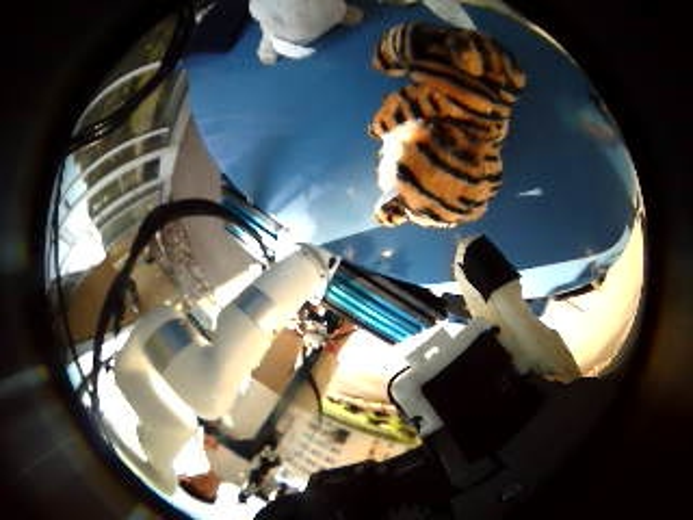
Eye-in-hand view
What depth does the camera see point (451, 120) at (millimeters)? 61
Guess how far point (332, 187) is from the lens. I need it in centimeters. 18.8
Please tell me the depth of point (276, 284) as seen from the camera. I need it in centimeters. 25.0
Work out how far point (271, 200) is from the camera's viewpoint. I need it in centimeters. 23.9
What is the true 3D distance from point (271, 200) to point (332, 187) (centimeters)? 11.3
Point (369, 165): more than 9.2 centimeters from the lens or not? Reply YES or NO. YES
